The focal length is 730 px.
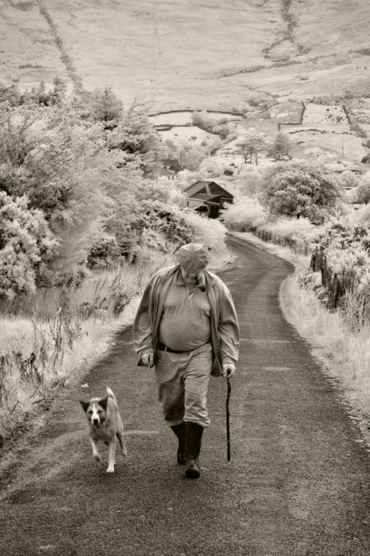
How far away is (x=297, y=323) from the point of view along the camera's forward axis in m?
18.5

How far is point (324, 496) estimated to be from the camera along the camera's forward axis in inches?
245

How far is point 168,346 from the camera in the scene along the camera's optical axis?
6790mm

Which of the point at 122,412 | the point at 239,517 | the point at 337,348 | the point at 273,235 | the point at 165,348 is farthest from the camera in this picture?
the point at 273,235

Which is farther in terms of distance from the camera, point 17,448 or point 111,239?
point 111,239

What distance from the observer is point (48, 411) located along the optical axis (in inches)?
345

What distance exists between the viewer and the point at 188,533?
210 inches

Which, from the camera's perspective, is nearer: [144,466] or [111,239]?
[144,466]

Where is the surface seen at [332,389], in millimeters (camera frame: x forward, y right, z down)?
(10589, 2118, 1613)

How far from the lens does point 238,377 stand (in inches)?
452

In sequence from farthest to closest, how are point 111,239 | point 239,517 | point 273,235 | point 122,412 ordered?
point 273,235, point 111,239, point 122,412, point 239,517

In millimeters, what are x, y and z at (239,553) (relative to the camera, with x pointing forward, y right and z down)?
(5036, 374, 1875)

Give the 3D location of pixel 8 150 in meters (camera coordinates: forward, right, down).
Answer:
(17.55, -4.26, -3.09)

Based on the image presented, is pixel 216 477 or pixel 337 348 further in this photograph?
pixel 337 348

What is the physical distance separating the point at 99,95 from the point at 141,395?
80.9 feet

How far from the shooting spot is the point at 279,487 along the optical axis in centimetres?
639

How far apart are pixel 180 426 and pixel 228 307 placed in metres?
1.22

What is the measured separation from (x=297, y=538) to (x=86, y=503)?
1691 millimetres

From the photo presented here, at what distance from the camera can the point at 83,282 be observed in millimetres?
19217

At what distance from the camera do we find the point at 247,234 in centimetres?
7883

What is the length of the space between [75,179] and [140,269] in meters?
8.67

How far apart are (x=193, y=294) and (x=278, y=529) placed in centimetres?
220

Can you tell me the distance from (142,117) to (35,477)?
27.9m
